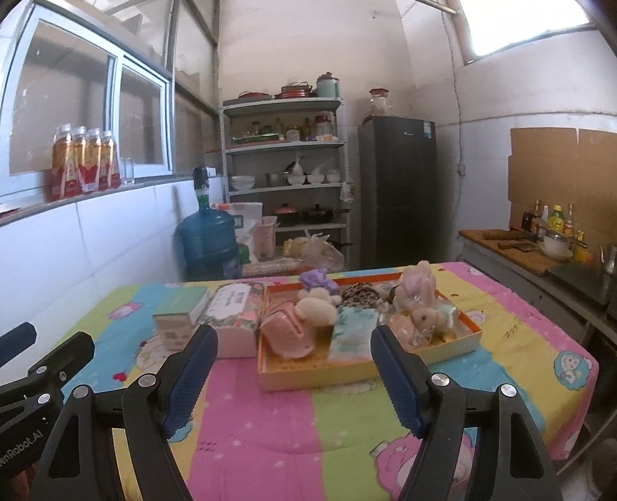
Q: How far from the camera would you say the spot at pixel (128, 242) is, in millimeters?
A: 648 millimeters.
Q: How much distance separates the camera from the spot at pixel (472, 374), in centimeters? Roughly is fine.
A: 24 centimeters.
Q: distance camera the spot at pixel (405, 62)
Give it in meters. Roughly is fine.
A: 2.01 meters.
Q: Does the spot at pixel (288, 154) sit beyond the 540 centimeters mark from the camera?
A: No.
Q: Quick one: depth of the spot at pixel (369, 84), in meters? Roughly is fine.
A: 2.09 meters.
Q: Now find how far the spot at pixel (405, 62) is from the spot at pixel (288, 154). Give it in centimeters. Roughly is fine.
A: 168 centimeters.
